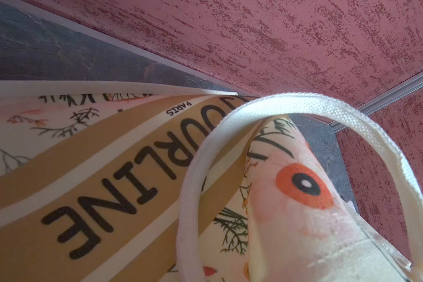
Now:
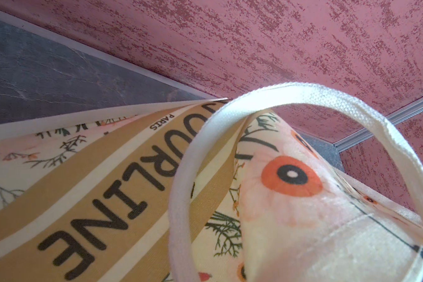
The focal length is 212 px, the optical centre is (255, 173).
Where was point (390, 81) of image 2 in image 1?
[390, 53]
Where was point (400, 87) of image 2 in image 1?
[399, 60]
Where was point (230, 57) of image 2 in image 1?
[213, 24]
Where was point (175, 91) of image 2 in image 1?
[152, 65]
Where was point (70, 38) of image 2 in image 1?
[23, 0]
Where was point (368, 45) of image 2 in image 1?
[366, 9]
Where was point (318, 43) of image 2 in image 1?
[311, 7]
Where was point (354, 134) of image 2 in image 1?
hidden
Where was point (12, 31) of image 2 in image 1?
out of view
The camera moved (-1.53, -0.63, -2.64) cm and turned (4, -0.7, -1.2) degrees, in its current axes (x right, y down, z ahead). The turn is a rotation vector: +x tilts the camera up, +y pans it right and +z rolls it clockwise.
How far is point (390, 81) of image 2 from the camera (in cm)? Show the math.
Match in image 1: (390, 53)
Lens distortion: small, but non-square pixels can throw off triangulation
Depth by eye ≈ 57.5 cm
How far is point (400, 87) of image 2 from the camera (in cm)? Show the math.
Match in image 1: (399, 60)
Lens distortion: small, but non-square pixels can throw off triangulation
Depth by eye ≈ 61.1 cm
